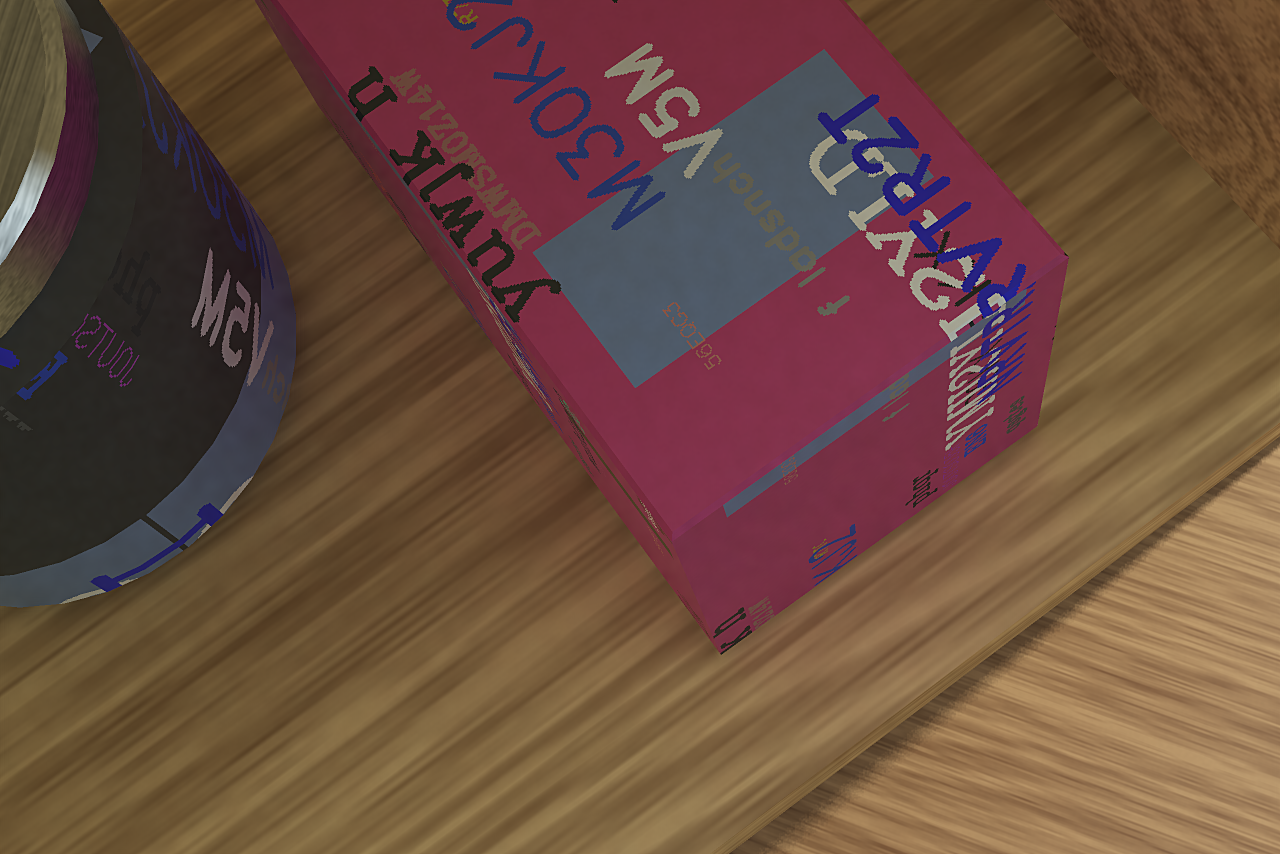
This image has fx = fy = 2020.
**How much more distant than the surface at x=448, y=210 is the surface at x=109, y=604 (m)? No need to be exact. Leave out the unit.**
0.07

**Camera distance of the surface at x=987, y=508 (m)? No need to be exact. Leave out the unit.**
0.33

**Which is closer to where the photo was taken from, the surface at x=802, y=431 or the surface at x=417, y=237?**
surface at x=802, y=431

